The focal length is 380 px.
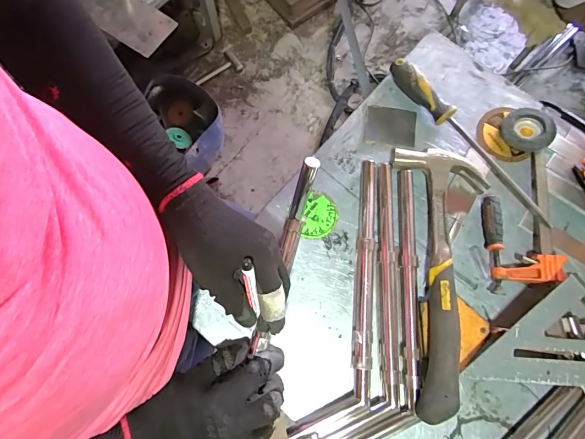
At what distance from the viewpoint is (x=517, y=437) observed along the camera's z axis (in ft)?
1.468

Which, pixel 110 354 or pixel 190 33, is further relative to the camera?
pixel 190 33

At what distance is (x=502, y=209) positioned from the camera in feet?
1.686

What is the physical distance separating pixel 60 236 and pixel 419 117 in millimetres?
478

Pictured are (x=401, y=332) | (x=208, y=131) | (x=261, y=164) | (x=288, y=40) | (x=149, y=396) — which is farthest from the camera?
(x=288, y=40)

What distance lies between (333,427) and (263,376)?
10.4 cm

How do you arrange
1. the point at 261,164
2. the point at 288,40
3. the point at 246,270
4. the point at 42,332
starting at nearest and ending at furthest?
the point at 42,332 → the point at 246,270 → the point at 261,164 → the point at 288,40

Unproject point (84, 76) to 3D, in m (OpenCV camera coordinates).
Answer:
(-0.188, -0.130, 0.346)

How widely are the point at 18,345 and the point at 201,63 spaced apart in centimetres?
155.9

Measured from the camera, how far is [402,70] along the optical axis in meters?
0.543

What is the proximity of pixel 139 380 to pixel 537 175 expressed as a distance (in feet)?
1.821

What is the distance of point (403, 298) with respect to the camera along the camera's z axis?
477 mm

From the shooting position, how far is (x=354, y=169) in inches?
20.98

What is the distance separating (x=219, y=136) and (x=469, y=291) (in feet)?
3.541

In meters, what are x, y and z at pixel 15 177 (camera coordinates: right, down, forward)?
(-0.156, -0.023, 0.215)

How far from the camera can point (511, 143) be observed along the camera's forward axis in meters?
0.530

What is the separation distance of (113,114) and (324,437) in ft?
1.354

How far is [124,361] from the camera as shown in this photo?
1.054 feet

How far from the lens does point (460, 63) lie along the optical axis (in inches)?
22.53

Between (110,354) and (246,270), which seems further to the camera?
(246,270)

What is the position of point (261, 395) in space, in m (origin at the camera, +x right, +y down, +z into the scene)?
(-0.033, 0.190, 0.413)

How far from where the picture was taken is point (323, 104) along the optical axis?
5.104ft

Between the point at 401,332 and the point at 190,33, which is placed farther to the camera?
the point at 190,33
